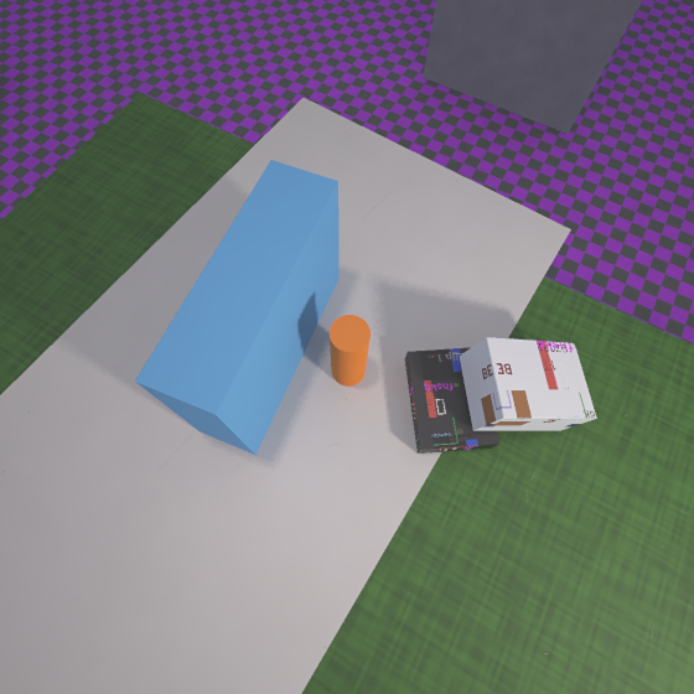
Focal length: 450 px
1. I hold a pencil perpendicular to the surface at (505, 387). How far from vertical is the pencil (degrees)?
16°
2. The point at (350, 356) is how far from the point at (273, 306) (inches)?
2.6 in
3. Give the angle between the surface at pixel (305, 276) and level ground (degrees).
90°
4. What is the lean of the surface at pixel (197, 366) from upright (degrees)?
90°
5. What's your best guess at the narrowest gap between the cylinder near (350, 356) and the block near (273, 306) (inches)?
1.0 in
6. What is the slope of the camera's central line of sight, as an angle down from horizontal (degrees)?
67°
